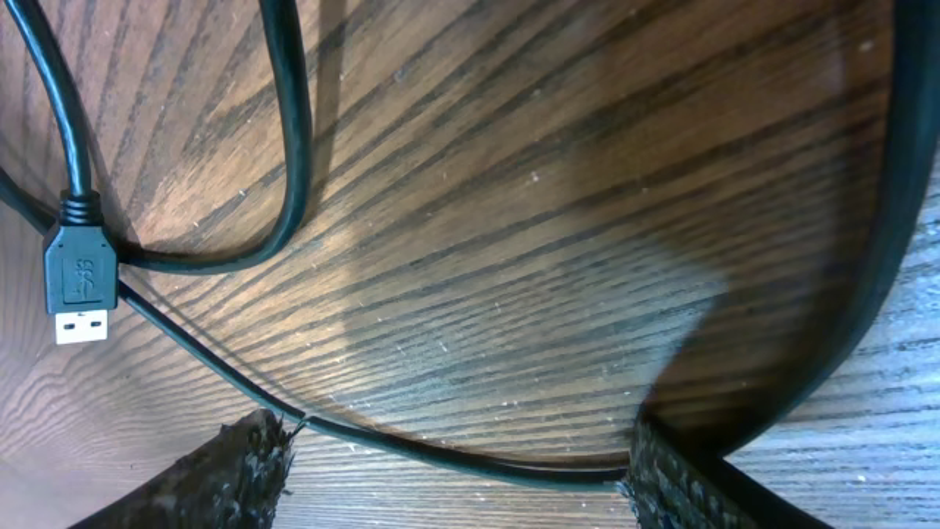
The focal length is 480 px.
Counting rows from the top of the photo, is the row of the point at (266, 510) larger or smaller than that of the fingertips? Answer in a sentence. The row number is larger for the point at (266, 510).
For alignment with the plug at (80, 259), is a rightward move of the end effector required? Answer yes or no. no
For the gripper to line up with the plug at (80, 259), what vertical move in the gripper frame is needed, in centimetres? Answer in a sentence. Aligning the fingers with the plug at (80, 259), as seen in the wrist camera, takes a vertical move of 1.8 cm up.
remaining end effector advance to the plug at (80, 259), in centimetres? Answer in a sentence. The plug at (80, 259) lies ahead of the gripper tips, along the gripper axis, by 4.5 cm.
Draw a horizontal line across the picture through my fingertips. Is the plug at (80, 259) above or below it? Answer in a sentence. The plug at (80, 259) appears above the fingertips in the picture.
